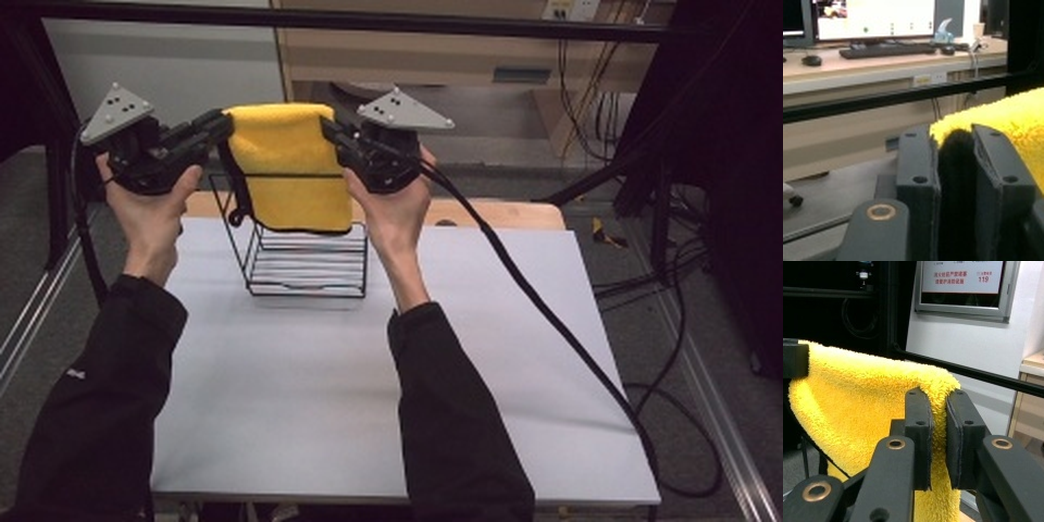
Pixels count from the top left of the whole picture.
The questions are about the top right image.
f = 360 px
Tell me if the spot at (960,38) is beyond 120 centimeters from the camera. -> Yes.
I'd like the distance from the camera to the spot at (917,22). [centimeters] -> 177.5 centimeters.
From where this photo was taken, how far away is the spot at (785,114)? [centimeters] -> 95.5 centimeters.
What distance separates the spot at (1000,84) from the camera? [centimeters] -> 138.0 centimeters.
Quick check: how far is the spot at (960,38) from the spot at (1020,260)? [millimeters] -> 1963 millimeters.
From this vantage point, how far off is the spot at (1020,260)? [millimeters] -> 76 millimeters.
